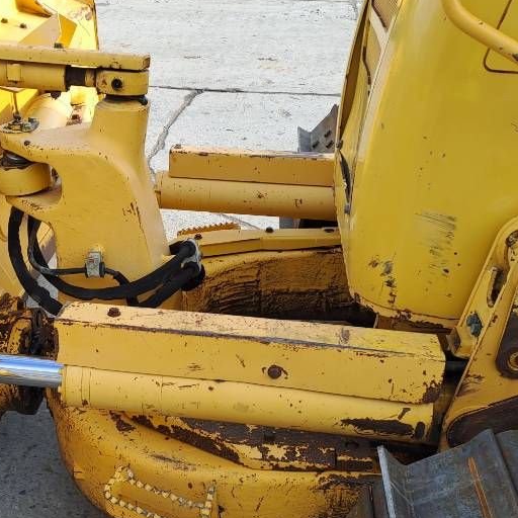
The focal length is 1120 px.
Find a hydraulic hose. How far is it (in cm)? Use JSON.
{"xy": [125, 287], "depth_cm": 230.1}
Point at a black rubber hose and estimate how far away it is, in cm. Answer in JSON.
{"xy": [116, 289], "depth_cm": 230.3}
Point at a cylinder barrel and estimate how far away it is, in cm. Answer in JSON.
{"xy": [244, 404], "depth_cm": 201.1}
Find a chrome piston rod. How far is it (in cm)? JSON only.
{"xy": [3, 368], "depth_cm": 212.7}
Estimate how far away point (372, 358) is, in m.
1.94
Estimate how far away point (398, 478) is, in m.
1.88
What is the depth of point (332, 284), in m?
2.60
